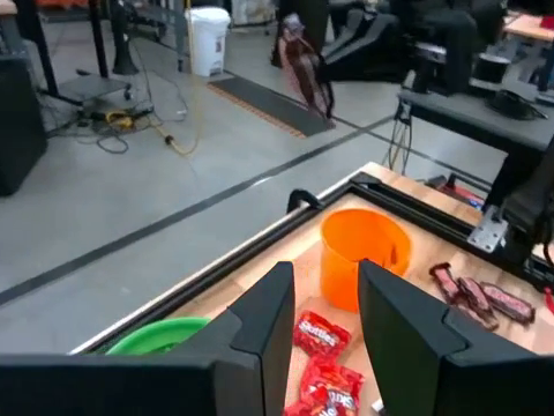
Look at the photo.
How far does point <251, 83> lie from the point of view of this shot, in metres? 4.11 m
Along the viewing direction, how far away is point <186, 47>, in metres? 4.16 m
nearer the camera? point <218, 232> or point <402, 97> point <402, 97>
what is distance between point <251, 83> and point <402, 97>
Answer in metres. 3.21 m
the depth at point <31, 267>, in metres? 1.75 m
